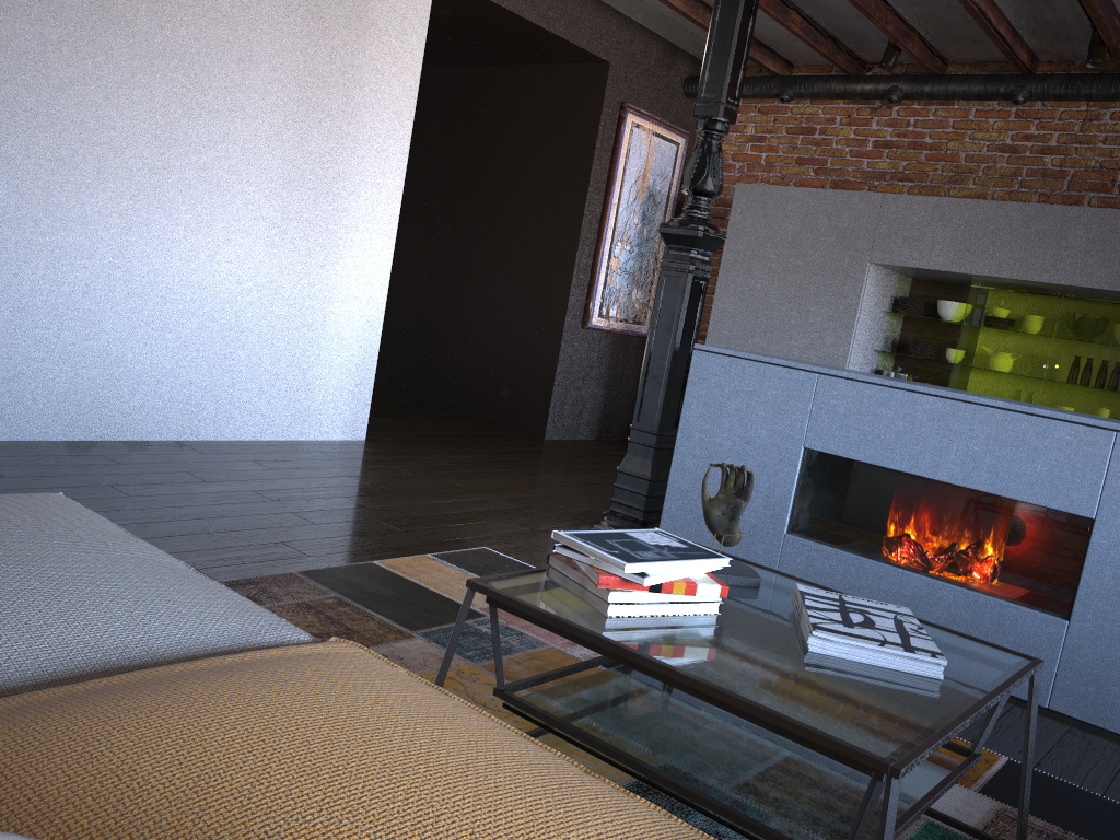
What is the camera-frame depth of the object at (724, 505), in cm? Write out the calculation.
Edge pixels: (741, 464), (722, 546)
Actual span parallel to the image plane ≈ 18.2 cm
Apparent span = √((741 - 722)² + (546 - 464)²) = 84 px
Focal length ≈ 970 px
Distance = focal length · actual span / apparent span = 970 · 18.2 / 84 = 210.2 cm
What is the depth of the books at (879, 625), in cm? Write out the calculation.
Edge pixels: (799, 622), (945, 658)
Actual span parallel to the image plane ≈ 27.1 cm
Apparent span = √((945 - 799)² + (658 - 622)²) = 150 px
Distance = focal length · actual span / apparent span = 970 · 27.1 / 150 = 175.2 cm
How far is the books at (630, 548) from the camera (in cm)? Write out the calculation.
Edge pixels: (552, 532), (728, 562)
Actual span parallel to the image plane ≈ 32.0 cm
Apparent span = √((728 - 552)² + (562 - 532)²) = 179 px
Distance = focal length · actual span / apparent span = 970 · 32.0 / 179 = 173.4 cm
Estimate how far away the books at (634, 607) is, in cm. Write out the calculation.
Edge pixels: (548, 576), (718, 610)
Actual span parallel to the image plane ≈ 31.2 cm
Apparent span = √((718 - 548)² + (610 - 576)²) = 173 px
Distance = focal length · actual span / apparent span = 970 · 31.2 / 173 = 174.9 cm
